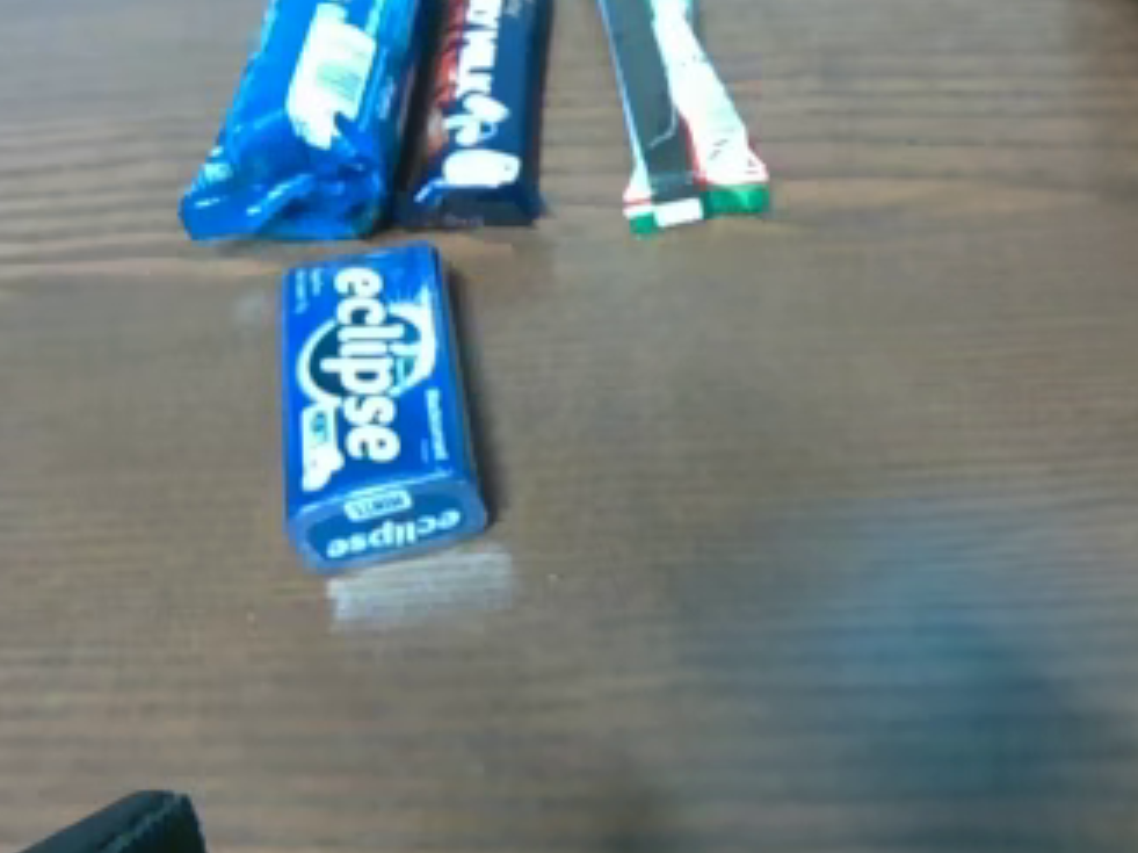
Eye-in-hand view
Can the hand, opened 2 cm, get around the blue Eclipse pack at (384, 489)? Format: JSON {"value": false}
Give the 3D distance separating the blue Eclipse pack at (384, 489) and the gum packet at (694, 165). Answer in centimetres. Format: JSON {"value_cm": 12.7}
From this vantage point, how far off is the blue Eclipse pack at (384, 489)? Answer in centimetres. Format: JSON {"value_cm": 23.4}
